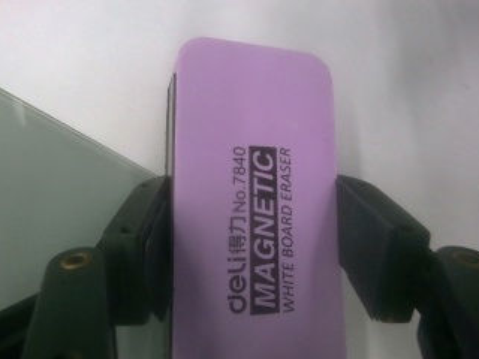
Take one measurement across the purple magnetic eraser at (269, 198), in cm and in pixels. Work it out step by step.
True size ≈ 4.3 cm
Edges: (175, 201), (335, 197)
Apparent size = √((335 − 175)² + (201 − 197)²) = 160 px
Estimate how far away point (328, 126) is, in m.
0.090
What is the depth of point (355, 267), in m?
0.079
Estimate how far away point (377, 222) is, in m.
0.069
